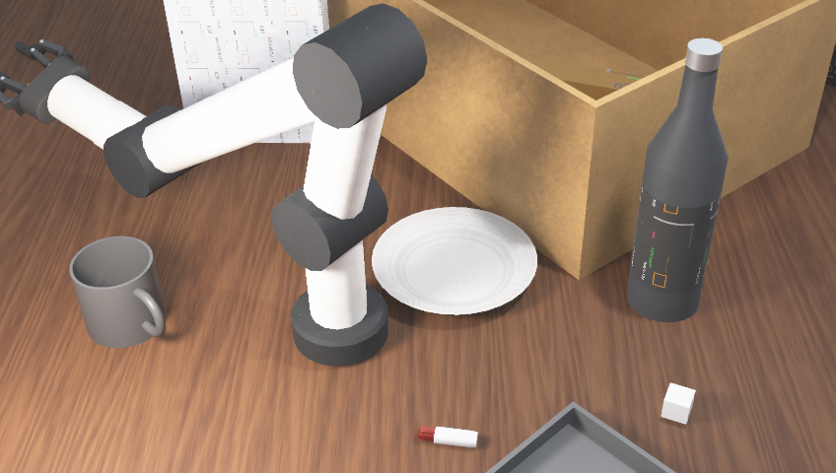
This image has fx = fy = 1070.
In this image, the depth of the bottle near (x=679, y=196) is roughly 1.008 m.
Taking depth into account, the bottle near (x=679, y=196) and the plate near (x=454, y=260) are 0.279 m apart.
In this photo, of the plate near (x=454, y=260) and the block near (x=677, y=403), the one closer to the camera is the block.
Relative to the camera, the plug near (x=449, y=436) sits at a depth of 0.984 m.
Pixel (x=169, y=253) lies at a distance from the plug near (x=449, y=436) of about 0.418 m.
